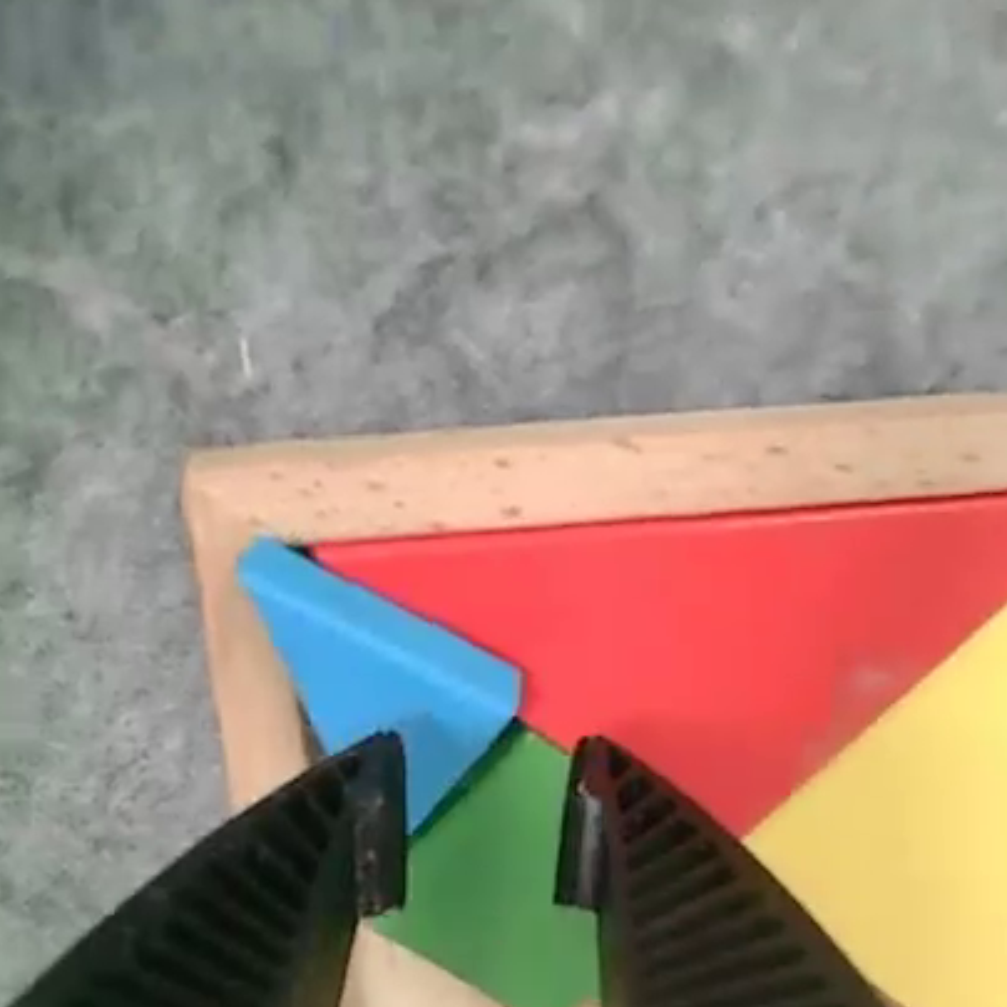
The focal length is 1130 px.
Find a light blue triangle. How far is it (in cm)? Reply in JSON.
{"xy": [376, 657], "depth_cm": 13.6}
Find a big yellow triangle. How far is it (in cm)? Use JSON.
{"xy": [946, 849], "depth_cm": 16.1}
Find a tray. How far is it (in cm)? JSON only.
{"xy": [672, 458], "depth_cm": 13.5}
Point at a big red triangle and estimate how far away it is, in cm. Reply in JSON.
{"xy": [722, 647], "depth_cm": 14.5}
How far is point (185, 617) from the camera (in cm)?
14.5
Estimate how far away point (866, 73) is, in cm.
13.1
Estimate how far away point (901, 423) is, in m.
0.135
